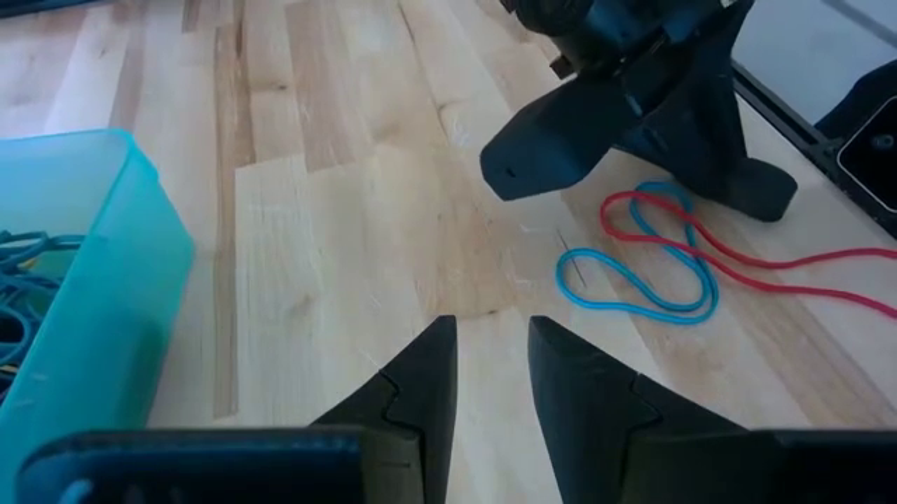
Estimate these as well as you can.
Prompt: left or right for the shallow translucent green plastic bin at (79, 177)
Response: left

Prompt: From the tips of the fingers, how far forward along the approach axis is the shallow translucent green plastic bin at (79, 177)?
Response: 119mm

